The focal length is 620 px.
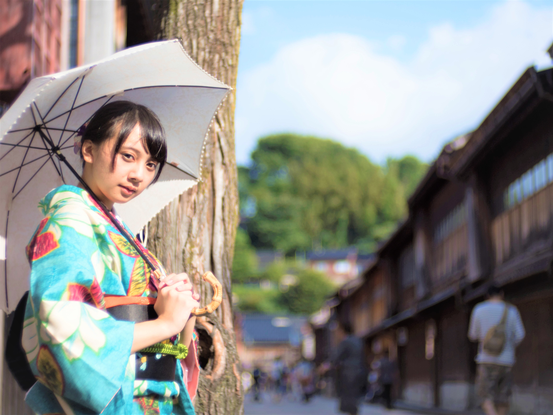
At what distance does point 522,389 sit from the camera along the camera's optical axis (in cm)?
1141

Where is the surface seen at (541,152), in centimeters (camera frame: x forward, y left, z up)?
(1097, -466, 97)

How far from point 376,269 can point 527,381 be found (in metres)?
17.5

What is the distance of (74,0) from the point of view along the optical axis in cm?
850

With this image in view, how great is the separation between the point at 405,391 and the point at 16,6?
20.5 meters

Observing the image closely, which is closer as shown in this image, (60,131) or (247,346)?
(60,131)

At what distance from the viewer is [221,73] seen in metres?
3.46

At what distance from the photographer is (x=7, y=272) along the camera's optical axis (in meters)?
2.20

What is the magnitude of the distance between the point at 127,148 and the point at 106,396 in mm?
722

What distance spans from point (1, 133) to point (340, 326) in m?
8.35

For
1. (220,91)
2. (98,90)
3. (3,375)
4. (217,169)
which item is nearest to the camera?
(98,90)

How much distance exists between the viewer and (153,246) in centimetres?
327

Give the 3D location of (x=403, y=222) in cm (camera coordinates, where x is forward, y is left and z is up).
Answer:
(2095, -426, -51)

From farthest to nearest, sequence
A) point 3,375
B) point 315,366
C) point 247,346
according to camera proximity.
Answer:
point 247,346
point 315,366
point 3,375

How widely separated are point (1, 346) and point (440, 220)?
49.4ft

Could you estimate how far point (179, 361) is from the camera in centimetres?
194

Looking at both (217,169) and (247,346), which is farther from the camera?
(247,346)

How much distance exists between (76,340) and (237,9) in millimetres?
2552

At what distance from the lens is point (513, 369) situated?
11.9 m

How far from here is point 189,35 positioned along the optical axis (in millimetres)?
3455

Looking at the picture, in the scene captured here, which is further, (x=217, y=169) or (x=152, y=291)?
(x=217, y=169)

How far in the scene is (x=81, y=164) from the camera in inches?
90.5

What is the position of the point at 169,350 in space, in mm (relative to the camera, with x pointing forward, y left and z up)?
(1838, 315, -421)
